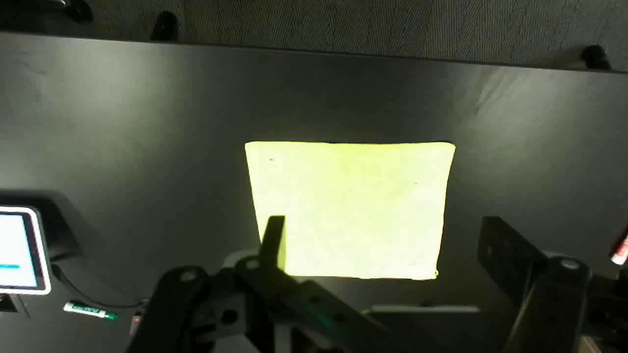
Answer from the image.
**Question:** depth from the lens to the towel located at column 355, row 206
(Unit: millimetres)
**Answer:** It's roughly 687mm from the lens.

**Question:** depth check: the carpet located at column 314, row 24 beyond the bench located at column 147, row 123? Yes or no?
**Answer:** yes

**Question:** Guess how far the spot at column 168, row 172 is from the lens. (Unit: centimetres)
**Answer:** Maybe 67.4cm.

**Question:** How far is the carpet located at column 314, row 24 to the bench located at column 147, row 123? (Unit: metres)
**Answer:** Close to 0.793m.

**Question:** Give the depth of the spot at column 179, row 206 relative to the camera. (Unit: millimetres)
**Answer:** I'd say 714mm.

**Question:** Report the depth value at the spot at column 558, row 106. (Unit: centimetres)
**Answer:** Close to 56.6cm.

